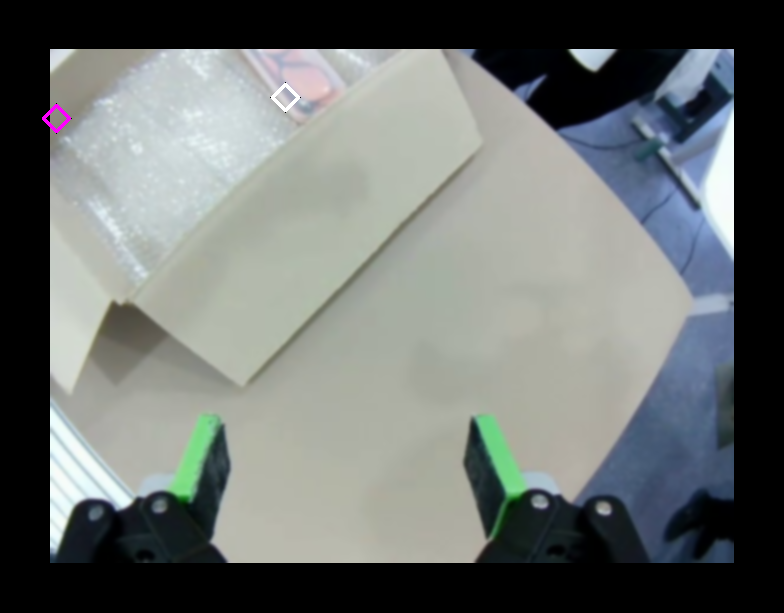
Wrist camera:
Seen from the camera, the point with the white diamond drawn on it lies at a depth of 14.6 inches.
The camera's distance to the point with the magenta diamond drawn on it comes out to 12.2 inches.
